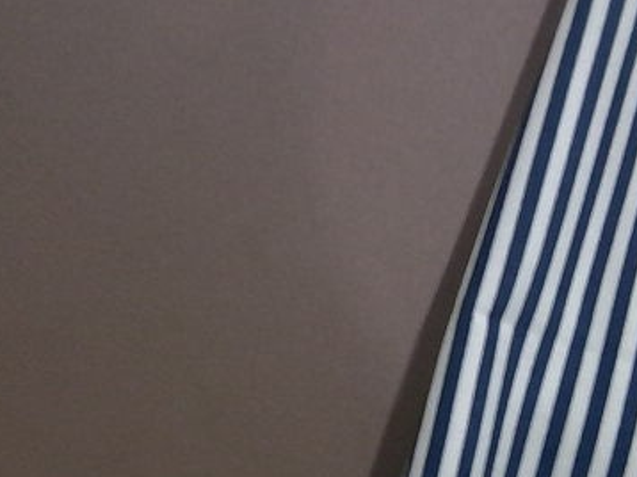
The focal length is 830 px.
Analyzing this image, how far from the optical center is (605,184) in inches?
6.76

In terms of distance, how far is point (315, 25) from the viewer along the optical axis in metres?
0.178

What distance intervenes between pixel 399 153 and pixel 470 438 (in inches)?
2.39

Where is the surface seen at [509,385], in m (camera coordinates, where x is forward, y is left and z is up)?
(0.167, -0.039, -0.030)

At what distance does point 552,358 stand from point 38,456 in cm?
10.8

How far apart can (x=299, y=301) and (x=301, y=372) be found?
0.048 ft

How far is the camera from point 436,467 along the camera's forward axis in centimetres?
16.4

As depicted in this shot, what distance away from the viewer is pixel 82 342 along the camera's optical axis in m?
0.173

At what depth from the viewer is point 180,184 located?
17.6cm

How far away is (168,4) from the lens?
180mm

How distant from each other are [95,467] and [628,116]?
133 mm

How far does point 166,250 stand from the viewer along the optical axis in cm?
17.4

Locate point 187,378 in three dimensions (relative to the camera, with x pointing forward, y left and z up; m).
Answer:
(0.171, 0.027, -0.029)

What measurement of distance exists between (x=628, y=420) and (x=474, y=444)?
3.2cm

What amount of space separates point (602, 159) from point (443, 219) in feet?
0.117

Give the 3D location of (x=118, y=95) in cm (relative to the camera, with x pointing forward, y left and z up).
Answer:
(17.9, 4.2, 3.0)

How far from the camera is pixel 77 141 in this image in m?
0.178

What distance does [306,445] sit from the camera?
16.8cm
